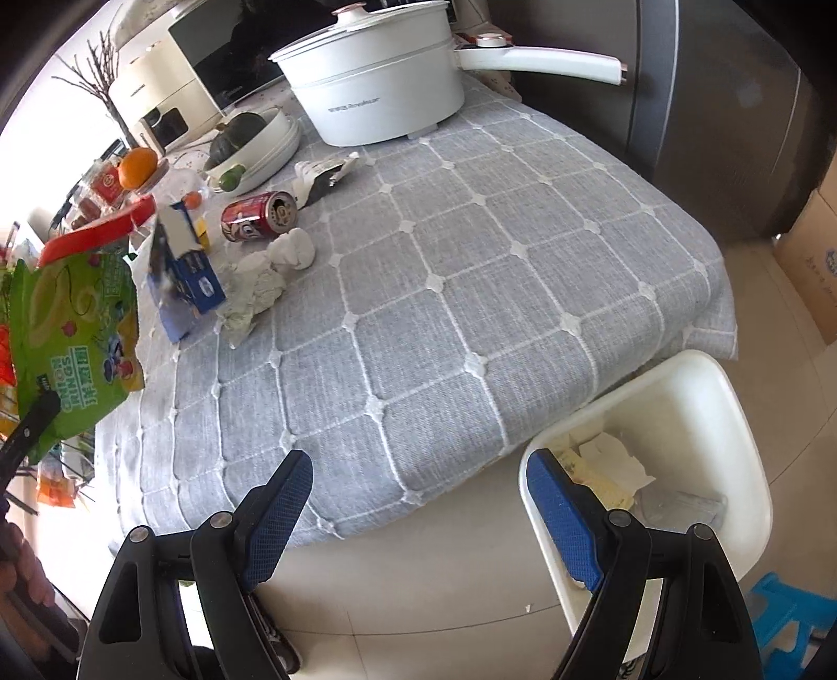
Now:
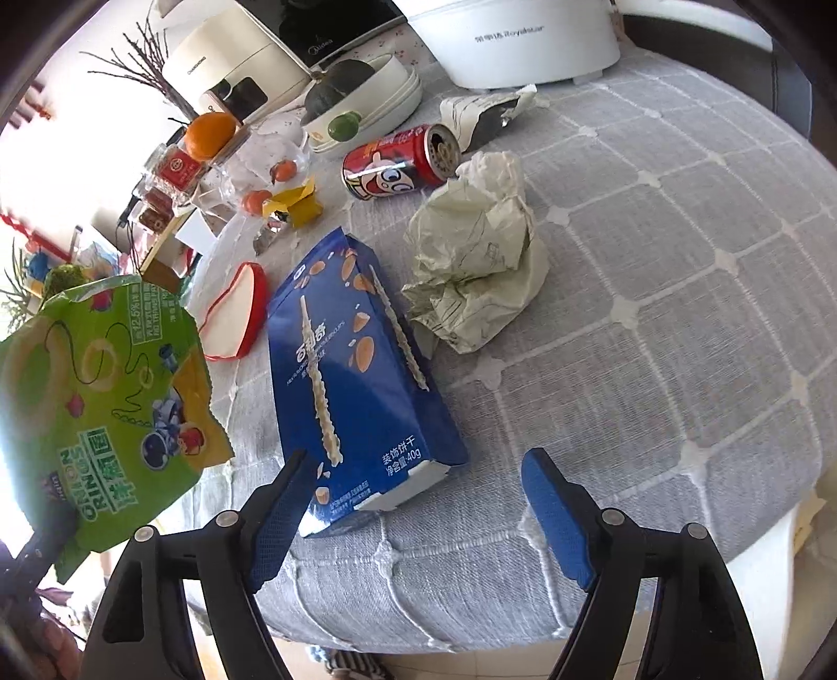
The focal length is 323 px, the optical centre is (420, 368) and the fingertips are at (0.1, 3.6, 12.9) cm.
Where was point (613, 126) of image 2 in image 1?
[409, 181]
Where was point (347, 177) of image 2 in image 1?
[223, 227]
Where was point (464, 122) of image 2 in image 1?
[306, 183]
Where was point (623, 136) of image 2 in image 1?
[411, 190]
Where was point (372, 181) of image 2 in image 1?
[237, 231]
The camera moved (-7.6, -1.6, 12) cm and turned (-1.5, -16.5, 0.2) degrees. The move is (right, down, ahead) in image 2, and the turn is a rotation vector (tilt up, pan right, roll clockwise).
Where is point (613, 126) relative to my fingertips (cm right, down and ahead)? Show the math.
Same point in image 1: (409, 181)
Lens distortion: too large to triangulate
Depth ≈ 15.9 cm
Right of the camera ≈ 14.7 cm
Down from the camera ≈ -18.4 cm
Offset = (right, down, depth) - fingertips = (14.7, -18.4, 15.9) - (0.1, 3.6, 12.9) = (14.6, -22.0, 3.0) cm
If I closed now, would that point be between the fingertips? no
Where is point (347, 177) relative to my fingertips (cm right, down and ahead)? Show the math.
Same point in image 1: (223, 227)
Lens distortion: too large to triangulate
Depth ≈ 22.4 cm
Right of the camera ≈ -6.0 cm
Down from the camera ≈ -15.5 cm
Offset = (right, down, depth) - fingertips = (-6.0, -15.5, 22.4) - (0.1, 3.6, 12.9) = (-6.1, -19.1, 9.5) cm
If I closed now, would that point be between the fingertips? no
